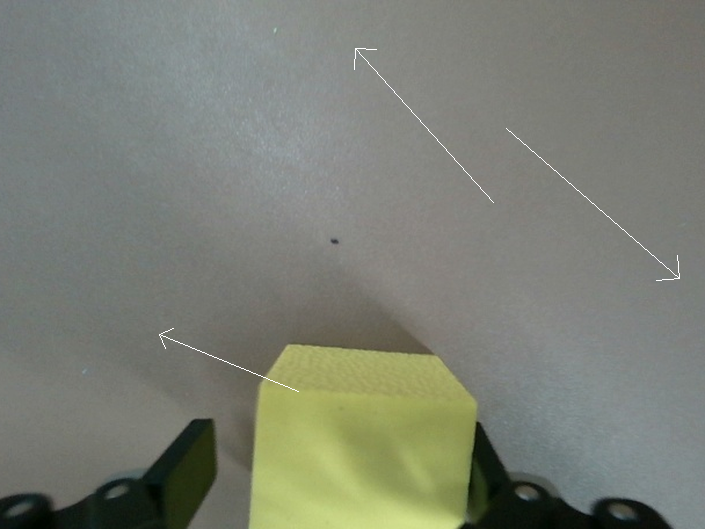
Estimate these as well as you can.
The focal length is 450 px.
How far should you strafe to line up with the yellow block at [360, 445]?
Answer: Right by 10 millimetres
